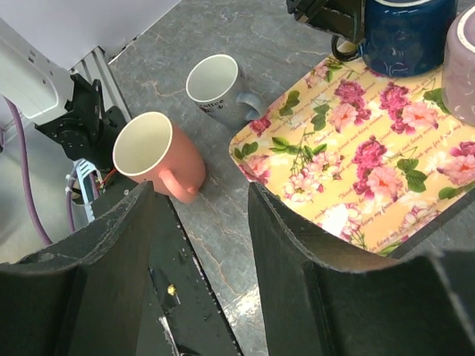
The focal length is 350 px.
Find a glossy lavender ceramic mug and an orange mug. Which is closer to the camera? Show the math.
Glossy lavender ceramic mug: at (469, 63), depth ~ 28.0 cm
Orange mug: at (170, 164), depth ~ 37.7 cm
Compare the depths: 28.0 < 37.7
Closer: glossy lavender ceramic mug
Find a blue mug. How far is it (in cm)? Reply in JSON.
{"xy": [411, 4], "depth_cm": 31.6}
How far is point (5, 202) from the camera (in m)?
0.64
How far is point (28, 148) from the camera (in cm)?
70.0
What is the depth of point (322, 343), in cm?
6.5
